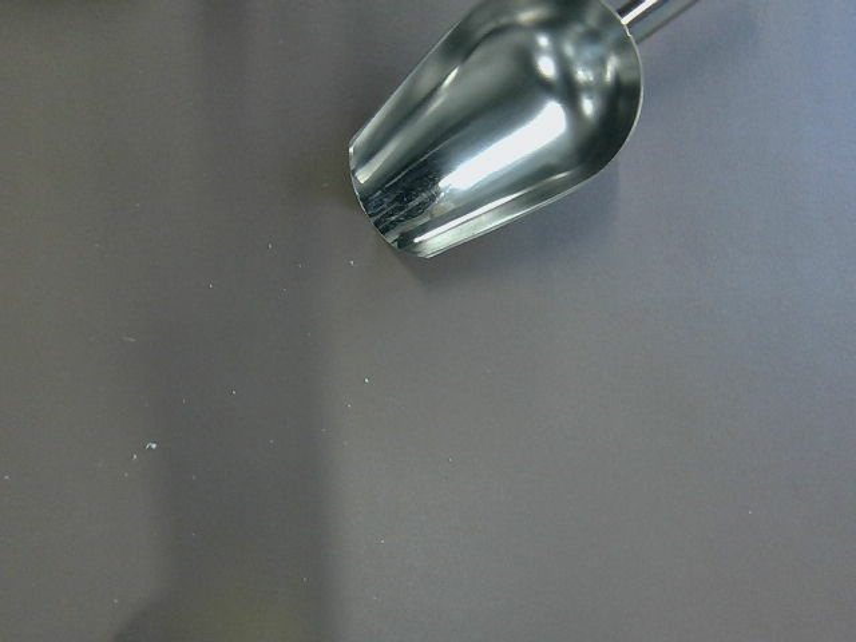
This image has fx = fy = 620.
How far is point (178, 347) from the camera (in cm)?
32.9
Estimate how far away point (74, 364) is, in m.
0.328
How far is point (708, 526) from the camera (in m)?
0.336
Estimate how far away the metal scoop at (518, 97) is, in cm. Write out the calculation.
Physical span ~ 9.6 cm
Edge pixels: (451, 30), (595, 174)
Span in pixels = sqrt((595 - 451)**2 + (174 - 30)**2) = 204 px
Distance = focal length * physical span / span in pixels = 620 * 9.6 / 204 = 29.2 cm
